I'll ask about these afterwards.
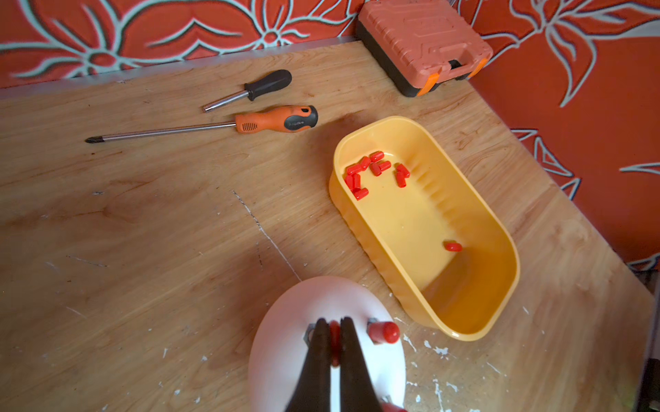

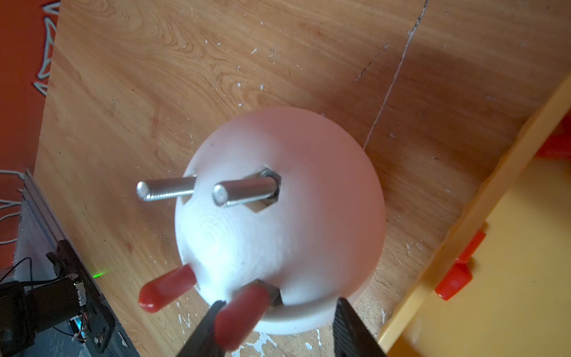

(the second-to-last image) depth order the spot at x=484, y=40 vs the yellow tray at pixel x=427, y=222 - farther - the spot at x=484, y=40
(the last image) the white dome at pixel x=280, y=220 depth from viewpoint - 4 inches
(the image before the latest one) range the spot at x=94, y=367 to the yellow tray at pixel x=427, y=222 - 15 inches
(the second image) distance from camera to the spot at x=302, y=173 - 4 inches
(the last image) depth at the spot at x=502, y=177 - 4 inches
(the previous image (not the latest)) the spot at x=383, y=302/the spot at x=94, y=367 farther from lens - the spot at x=383, y=302
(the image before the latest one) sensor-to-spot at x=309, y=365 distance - 3 inches
